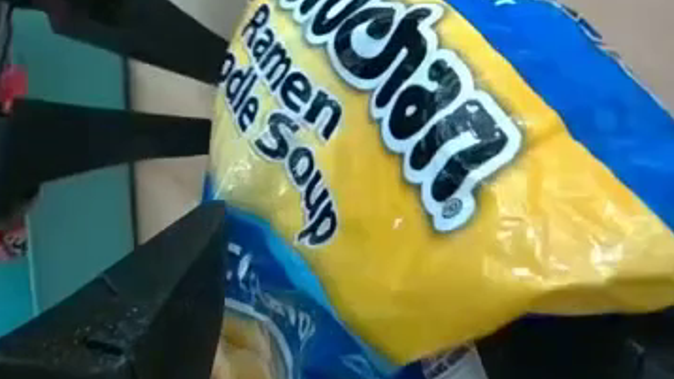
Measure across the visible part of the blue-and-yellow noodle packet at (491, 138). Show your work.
Physical size ≈ 5.1 cm
Opposite edges: (337, 313), (589, 28)
Size in the image = √((589 - 337)² + (313 - 28)²) = 380 px
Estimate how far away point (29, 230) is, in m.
0.237
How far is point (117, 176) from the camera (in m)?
0.266
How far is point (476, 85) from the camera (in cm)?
7.6
